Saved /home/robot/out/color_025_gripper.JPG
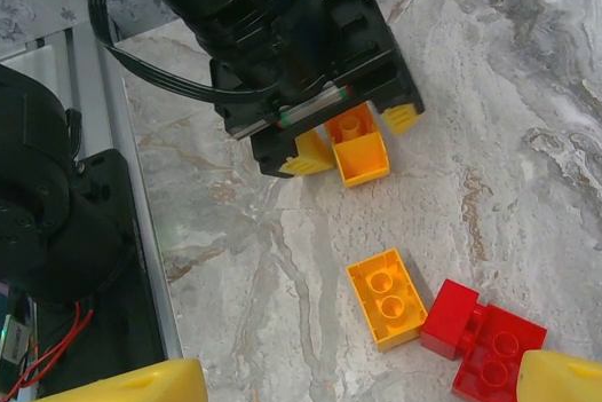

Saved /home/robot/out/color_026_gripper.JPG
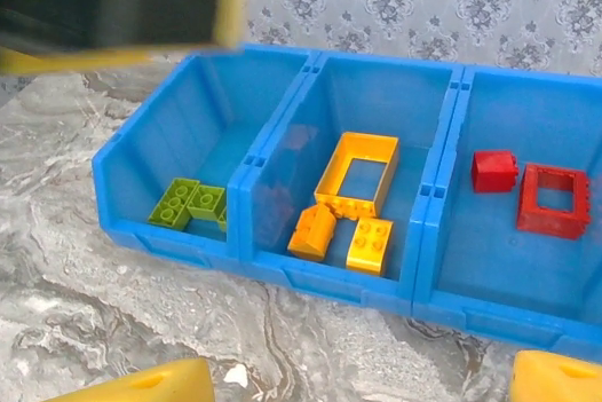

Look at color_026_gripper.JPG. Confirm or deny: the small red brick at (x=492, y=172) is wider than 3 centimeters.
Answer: yes
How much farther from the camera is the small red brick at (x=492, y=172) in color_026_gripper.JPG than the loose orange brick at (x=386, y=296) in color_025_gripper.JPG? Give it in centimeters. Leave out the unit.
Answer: 20.4
